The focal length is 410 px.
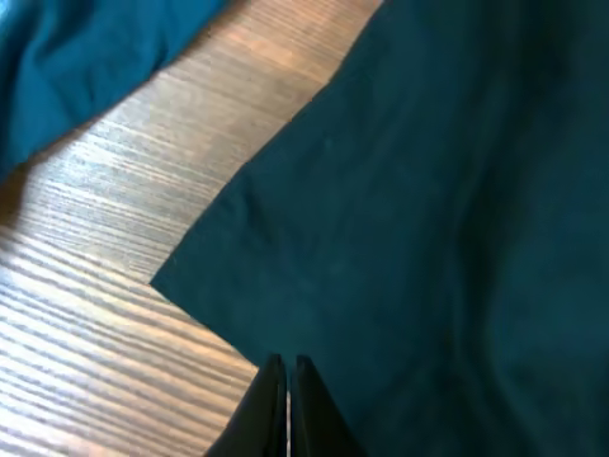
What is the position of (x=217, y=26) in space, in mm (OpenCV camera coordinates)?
(-43, -100, 201)

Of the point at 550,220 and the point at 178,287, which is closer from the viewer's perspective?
the point at 178,287

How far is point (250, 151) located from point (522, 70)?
155 mm

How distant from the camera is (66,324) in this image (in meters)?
0.194

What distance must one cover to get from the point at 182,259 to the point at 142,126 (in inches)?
2.65

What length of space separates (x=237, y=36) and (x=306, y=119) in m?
0.053

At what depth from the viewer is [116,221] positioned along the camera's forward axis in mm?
196

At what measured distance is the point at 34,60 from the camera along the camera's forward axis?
0.165 m

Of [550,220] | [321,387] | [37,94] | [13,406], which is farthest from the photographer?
[550,220]

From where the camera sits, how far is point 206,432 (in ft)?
0.691

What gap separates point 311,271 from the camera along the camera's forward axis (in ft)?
0.696

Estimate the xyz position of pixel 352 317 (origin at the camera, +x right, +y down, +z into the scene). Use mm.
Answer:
(25, 47, 216)

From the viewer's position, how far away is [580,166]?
9.39 inches

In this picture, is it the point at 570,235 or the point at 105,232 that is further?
the point at 570,235

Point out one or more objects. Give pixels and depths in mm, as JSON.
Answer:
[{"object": "shorts", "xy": [495, 229], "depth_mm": 229}, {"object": "navy cloth", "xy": [37, 76], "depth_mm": 167}]

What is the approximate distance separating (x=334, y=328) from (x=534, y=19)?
0.202 meters

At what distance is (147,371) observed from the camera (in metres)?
0.203

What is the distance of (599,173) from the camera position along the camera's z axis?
0.241m
